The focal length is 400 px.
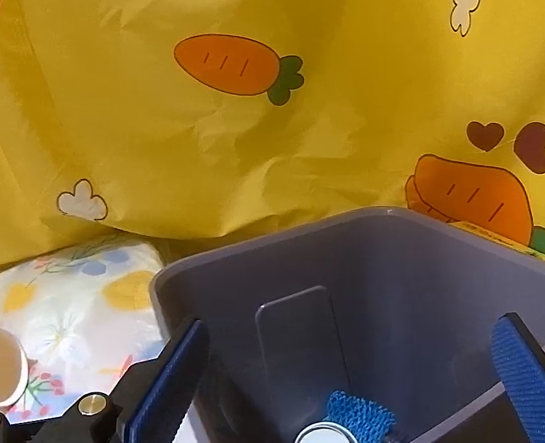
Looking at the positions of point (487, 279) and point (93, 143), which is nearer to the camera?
point (487, 279)

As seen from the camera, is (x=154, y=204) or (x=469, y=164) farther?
(x=154, y=204)

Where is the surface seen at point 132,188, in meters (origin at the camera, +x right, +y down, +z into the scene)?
(-0.175, -0.040, 0.477)

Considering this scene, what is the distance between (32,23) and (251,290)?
0.395 meters

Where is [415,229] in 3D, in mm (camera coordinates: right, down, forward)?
(122, 7, 328)

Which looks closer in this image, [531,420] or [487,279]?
[531,420]

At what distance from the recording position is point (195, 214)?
52.5cm

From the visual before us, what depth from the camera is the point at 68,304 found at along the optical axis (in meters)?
0.391

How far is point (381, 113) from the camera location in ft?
1.571

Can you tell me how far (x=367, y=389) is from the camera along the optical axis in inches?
15.98

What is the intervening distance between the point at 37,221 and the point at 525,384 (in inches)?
20.23

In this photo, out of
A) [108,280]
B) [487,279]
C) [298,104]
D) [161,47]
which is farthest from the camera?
[298,104]

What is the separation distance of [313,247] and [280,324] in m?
0.075

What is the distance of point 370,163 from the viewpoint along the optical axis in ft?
1.730

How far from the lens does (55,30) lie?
39.6 centimetres

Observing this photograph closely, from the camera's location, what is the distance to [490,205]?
37.9 centimetres

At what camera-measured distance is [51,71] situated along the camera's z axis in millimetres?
397

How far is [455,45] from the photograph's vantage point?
323 mm

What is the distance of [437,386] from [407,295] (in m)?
0.097

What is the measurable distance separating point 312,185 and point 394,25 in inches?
9.64

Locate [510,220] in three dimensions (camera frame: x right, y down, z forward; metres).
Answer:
(0.244, -0.001, 0.361)

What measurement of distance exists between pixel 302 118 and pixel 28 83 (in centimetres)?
35.4

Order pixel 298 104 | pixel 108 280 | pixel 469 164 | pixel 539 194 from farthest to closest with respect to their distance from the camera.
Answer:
pixel 298 104, pixel 108 280, pixel 469 164, pixel 539 194
